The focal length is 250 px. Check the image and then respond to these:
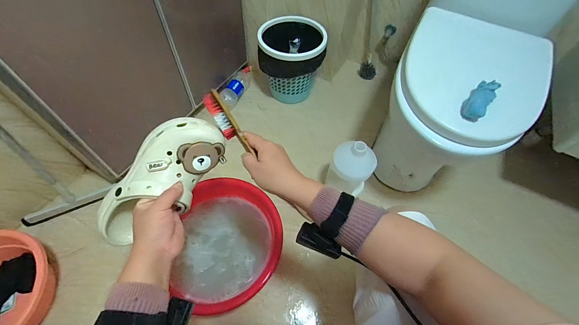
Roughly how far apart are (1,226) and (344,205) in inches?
41.34

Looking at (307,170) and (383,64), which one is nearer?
(307,170)

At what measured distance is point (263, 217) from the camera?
0.792 metres

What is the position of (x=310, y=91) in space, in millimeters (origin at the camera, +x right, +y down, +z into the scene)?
(99, -340, 1203)

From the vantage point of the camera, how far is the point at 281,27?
3.502 feet

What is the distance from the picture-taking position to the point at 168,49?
0.796m

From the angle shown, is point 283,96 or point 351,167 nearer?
point 351,167

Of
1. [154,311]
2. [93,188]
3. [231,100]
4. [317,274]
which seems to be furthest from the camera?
[231,100]

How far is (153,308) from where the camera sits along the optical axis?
0.993 feet

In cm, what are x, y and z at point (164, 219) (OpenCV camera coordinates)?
(-17.4, 8.0, 35.0)

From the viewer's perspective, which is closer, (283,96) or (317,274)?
(317,274)

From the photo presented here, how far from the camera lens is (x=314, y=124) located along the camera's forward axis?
1.065 metres

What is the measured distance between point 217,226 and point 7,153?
0.613 metres

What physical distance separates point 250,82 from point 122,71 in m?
0.528

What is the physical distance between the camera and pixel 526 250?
2.890 feet

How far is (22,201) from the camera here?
79.3cm

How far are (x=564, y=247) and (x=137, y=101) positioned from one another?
147.4 centimetres

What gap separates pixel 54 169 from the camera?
82.4 cm

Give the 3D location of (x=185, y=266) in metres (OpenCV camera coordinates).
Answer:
(-0.287, 0.289, 0.698)

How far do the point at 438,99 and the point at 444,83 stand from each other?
0.286ft

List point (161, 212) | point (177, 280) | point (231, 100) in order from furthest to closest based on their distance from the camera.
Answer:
point (231, 100) > point (177, 280) > point (161, 212)

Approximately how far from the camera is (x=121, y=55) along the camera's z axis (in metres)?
0.740

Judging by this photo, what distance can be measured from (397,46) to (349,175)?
0.715m
